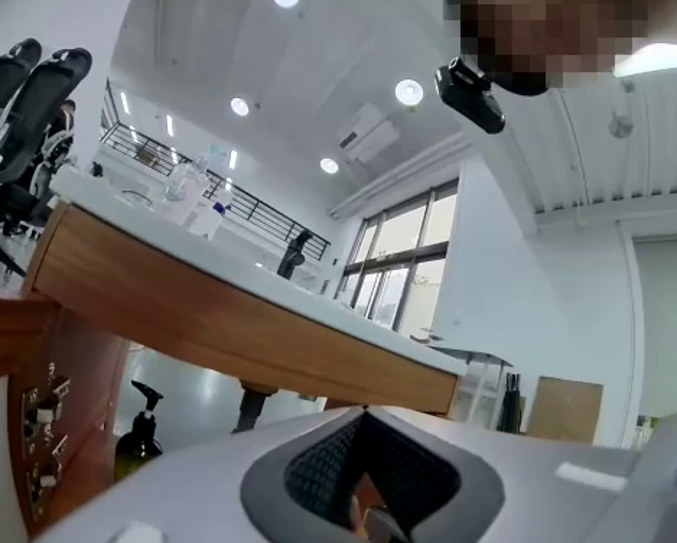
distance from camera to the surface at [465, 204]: 3.28m
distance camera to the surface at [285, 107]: 5.09m
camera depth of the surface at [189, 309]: 0.15m
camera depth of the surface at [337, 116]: 4.94m
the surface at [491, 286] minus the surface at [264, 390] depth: 1.97m
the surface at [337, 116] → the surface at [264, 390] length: 6.16m
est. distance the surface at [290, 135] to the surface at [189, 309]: 7.02m
